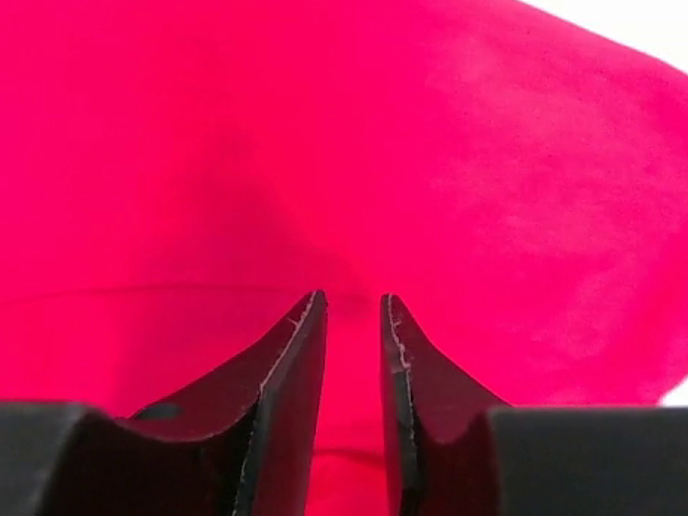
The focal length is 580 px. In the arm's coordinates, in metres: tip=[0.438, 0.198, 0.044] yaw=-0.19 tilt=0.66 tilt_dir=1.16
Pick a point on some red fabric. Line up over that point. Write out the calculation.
Red fabric: at (194, 103)
Where the gripper would land: (342, 285)
Gap right in the image ≈ -0.038 m
Gap up in the image ≈ 0.051 m
Image right, in the arm's axes = (cos(yaw), sin(yaw)) = (cos(-0.19), sin(-0.19)) = (0.982, -0.189)
Image up, in the arm's axes = (-sin(yaw), cos(yaw)) = (0.189, 0.982)
Move = gap right × image right + gap up × image up = -0.038 × (0.982, -0.189) + 0.051 × (0.189, 0.982) = (-0.028, 0.057) m
New position = tip + move = (0.438, 0.198) + (-0.028, 0.057) = (0.410, 0.255) m
Distance to move = √((-0.028)² + 0.057²) = 0.064 m
Lined up before moving (within 0.02 m)? 0.064 ≥ 0.02, so no
